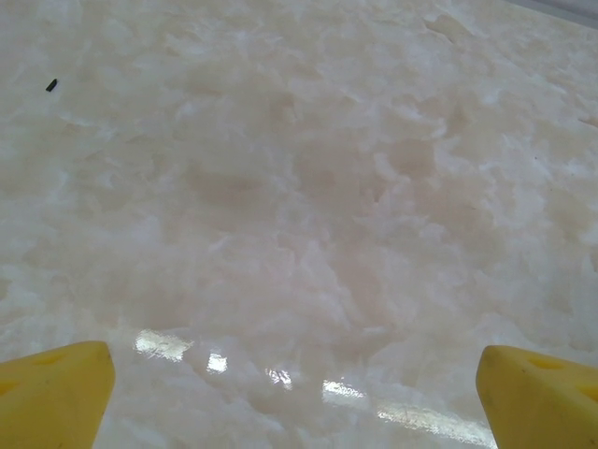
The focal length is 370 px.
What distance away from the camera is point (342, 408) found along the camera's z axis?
22.9 cm

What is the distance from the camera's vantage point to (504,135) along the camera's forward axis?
0.307 metres

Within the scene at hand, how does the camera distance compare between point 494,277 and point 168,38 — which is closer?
point 494,277

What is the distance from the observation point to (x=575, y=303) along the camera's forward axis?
26.9cm

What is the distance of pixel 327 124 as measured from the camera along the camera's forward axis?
0.288m

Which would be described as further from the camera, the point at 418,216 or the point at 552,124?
the point at 552,124

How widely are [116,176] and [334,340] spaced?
0.613ft

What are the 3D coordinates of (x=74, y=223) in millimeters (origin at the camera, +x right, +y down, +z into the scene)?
(-145, -3, 242)

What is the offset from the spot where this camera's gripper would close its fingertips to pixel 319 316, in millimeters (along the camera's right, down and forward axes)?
(16, 25, 150)

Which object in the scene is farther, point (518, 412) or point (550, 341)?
point (550, 341)

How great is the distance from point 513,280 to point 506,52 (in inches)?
8.42

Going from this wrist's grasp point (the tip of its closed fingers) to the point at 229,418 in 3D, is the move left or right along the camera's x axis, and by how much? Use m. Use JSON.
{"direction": "left", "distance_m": 0.039}

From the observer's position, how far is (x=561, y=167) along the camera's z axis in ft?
0.998

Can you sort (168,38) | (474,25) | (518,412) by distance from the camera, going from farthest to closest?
(474,25)
(168,38)
(518,412)

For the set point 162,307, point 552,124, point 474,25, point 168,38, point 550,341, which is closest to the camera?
point 162,307

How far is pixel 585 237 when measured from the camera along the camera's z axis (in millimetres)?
287

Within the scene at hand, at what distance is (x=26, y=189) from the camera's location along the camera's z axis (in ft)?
0.805

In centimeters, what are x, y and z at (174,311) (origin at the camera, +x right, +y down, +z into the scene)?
(-7.6, 5.4, 23.4)

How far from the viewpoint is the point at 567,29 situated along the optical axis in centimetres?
35.5

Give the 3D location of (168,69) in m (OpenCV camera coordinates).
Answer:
(-0.097, -0.124, 0.286)

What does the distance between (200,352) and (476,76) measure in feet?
1.049

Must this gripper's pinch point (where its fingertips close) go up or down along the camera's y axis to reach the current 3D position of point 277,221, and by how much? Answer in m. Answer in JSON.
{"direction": "up", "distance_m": 0.039}

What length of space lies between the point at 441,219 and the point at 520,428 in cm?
21.4

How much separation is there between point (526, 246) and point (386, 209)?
0.113 meters

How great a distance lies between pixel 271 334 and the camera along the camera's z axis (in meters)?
0.237

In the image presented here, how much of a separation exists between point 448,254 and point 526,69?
0.203 metres

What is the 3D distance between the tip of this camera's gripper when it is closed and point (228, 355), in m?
0.149
